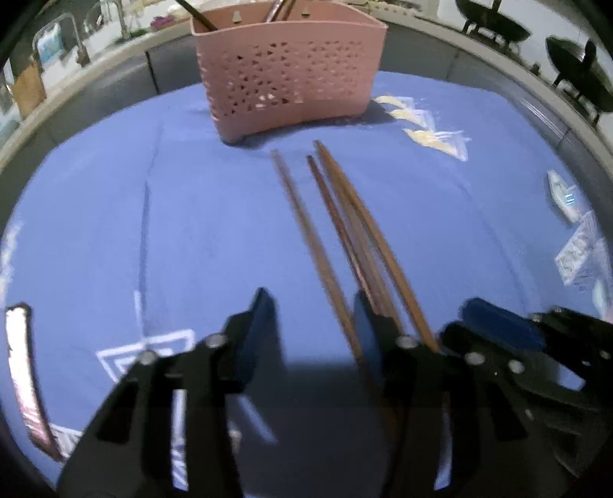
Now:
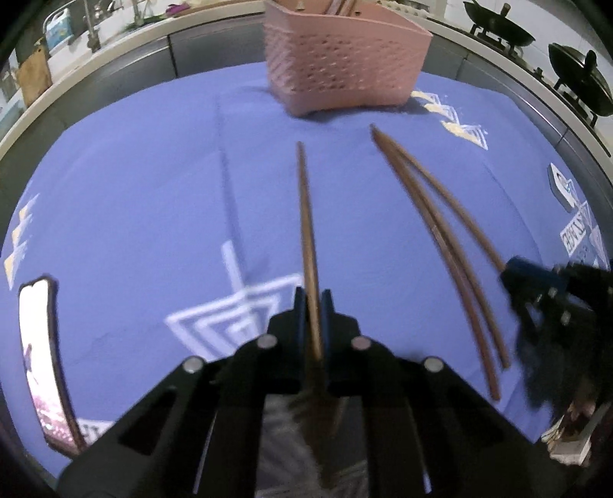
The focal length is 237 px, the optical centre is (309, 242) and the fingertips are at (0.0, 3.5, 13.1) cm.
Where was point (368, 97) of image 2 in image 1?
[310, 111]
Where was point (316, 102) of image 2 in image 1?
[245, 125]
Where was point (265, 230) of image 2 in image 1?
[167, 280]
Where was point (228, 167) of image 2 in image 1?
[149, 207]
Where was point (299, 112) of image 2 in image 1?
[229, 138]
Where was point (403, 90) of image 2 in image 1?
[356, 98]
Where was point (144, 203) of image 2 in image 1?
[87, 241]
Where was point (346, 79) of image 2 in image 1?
[282, 93]
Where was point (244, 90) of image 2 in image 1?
[190, 115]
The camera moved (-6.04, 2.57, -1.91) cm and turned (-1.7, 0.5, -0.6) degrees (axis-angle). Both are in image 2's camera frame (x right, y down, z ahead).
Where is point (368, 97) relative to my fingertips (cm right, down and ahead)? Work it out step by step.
In image 1: (310, 111)
Lens distortion: too large to triangulate
Depth by eye ≈ 20.9 cm
Right of the camera ≈ 6.2 cm
Down from the camera ≈ -15.3 cm
From the fingertips = (right, down, depth) - fingertips = (6.2, -15.3, 20.9) - (0.0, 3.5, 13.1) = (6.2, -18.8, 7.8) cm
Between the fingers? no
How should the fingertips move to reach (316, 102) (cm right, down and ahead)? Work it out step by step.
In image 1: (245, 125)
Lens distortion: too large to triangulate
Depth by eye ≈ 19.5 cm
Right of the camera ≈ 0.6 cm
Down from the camera ≈ -13.2 cm
From the fingertips = (right, down, depth) - fingertips = (0.6, -13.2, 19.5) - (0.0, 3.5, 13.1) = (0.6, -16.7, 6.4) cm
Between the fingers? no
